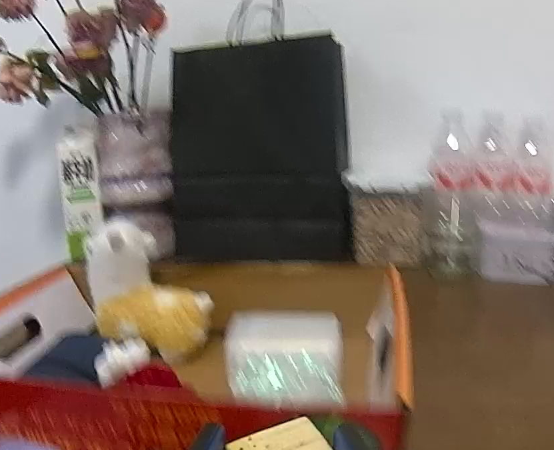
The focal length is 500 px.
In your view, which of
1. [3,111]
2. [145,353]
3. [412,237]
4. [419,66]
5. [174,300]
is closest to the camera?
[145,353]

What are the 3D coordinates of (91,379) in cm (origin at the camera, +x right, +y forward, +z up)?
(-13.9, 33.7, -11.0)

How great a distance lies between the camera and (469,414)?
12.36 inches

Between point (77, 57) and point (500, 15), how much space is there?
622 millimetres

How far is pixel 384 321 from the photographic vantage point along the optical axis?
372 millimetres

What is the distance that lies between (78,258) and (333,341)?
0.613m

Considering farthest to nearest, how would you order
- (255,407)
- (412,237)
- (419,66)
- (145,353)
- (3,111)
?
(3,111), (419,66), (412,237), (145,353), (255,407)

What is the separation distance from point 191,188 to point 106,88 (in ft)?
0.698

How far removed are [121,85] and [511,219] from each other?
2.078ft

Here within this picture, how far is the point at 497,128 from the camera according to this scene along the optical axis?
691 millimetres

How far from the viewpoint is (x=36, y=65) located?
706 mm

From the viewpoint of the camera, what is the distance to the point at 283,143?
686 millimetres

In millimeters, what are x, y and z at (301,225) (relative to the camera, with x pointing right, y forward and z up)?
(34, 697, -1)

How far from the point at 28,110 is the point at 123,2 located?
42.2 centimetres

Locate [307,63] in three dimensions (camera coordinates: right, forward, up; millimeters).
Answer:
(40, 655, 223)

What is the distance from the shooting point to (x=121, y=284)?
41.4 cm

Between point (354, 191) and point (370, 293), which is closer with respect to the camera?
point (370, 293)

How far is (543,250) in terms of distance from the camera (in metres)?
0.595

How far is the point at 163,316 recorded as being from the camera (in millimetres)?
406

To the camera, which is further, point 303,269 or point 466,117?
point 466,117

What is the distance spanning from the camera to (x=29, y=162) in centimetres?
94.4

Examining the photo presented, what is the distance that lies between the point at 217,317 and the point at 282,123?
1.063 ft

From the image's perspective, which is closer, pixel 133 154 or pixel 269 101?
pixel 269 101
